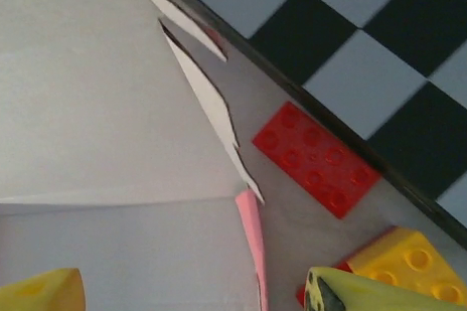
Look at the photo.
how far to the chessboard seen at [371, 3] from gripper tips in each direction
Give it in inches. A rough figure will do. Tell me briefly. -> 4 inches right, 2 inches up and 5 inches forward.
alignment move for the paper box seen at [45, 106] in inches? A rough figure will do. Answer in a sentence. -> It needs 2 inches left and 1 inch up.
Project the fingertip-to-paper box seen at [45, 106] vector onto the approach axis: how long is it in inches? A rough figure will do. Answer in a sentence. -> I'd say 3 inches.
